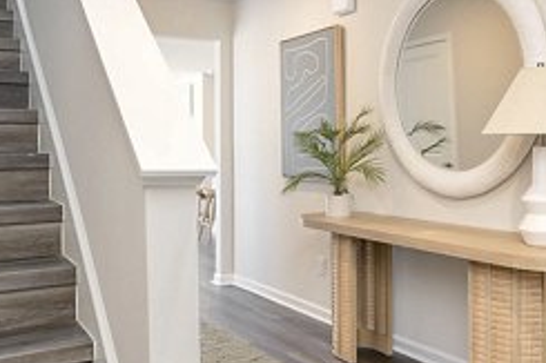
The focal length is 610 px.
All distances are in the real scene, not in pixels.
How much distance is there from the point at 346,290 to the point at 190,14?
2719mm

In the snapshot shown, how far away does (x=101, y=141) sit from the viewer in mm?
1918

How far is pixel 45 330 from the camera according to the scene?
7.01 feet

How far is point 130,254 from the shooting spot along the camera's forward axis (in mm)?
1665

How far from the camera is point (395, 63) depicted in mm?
3357

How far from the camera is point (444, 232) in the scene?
2.83 meters

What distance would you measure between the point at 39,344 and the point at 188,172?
0.90 meters

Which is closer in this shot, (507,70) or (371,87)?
(507,70)

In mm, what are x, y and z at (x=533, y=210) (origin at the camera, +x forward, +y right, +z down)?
(2375, 1075, 118)

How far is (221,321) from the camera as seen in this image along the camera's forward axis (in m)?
4.16

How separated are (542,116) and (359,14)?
171cm

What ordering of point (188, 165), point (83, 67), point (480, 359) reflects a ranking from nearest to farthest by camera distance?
point (188, 165) → point (83, 67) → point (480, 359)

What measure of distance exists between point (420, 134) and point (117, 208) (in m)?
1.94

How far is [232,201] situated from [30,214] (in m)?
2.91

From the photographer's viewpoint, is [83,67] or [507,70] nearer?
[83,67]

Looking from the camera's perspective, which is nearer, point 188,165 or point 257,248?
point 188,165

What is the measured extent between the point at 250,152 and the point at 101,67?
3.16m

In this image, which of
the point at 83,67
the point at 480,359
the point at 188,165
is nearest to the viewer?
the point at 188,165

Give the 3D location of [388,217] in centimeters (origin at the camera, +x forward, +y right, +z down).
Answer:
(348, 69, 20)

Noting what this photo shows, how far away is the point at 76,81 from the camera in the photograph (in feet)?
7.14

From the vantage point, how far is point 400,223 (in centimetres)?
320

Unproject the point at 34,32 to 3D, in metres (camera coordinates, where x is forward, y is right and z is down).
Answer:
(2.87, -1.06, -0.68)

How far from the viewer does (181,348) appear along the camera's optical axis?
1555 millimetres
